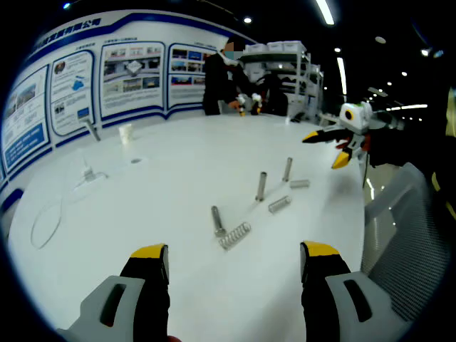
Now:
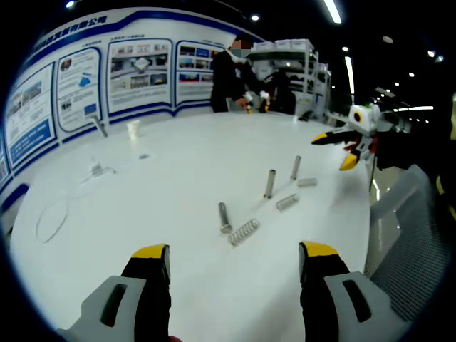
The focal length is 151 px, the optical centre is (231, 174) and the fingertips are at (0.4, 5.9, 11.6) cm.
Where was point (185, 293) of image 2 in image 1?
[184, 294]
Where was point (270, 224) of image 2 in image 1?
[263, 227]
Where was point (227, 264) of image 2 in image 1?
[221, 268]
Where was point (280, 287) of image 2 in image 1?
[279, 287]
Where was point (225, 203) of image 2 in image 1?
[217, 207]
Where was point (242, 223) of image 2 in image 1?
[234, 226]
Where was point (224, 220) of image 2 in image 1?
[217, 224]
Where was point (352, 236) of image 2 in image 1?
[347, 235]
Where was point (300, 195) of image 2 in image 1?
[292, 197]
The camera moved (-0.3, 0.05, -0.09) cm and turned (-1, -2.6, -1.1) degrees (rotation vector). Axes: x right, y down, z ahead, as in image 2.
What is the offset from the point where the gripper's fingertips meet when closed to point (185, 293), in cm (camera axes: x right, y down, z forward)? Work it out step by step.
Match in image 1: (184, 294)
Lens distortion: too large to triangulate
Estimated depth ≈ 12.7 cm
Right of the camera ≈ -5.2 cm
Down from the camera ≈ 13.5 cm
Offset = (right, down, depth) - fingertips = (-5.2, 13.5, 12.7) - (0.4, 5.9, 11.6) = (-5.6, 7.6, 1.1) cm
Is that point where the fingertips would close? no
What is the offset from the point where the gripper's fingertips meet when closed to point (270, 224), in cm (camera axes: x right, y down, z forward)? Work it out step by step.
Match in image 1: (263, 227)
Lens distortion: small
Corrected for the turn = (263, 227) rotated by (1, 2.6, 1.1) degrees = (269, 225)
Disparity in x = 269 - 270 = -1 px, too small to triangulate
Estimated depth ≈ 22.6 cm
Right of the camera ≈ 6.2 cm
Down from the camera ≈ 7.9 cm
Offset = (right, down, depth) - fingertips = (6.2, 7.9, 22.6) - (0.4, 5.9, 11.6) = (5.8, 2.0, 11.0) cm
Is that point where the fingertips would close? no
